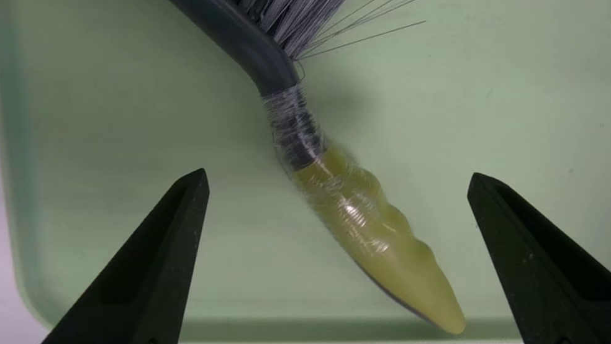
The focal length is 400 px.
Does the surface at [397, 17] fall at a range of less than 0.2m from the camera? yes
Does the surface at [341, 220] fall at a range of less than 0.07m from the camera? no
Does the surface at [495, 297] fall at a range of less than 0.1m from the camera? no
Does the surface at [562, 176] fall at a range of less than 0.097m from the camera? no
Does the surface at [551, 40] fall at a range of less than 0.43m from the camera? yes
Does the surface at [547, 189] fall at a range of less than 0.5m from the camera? yes
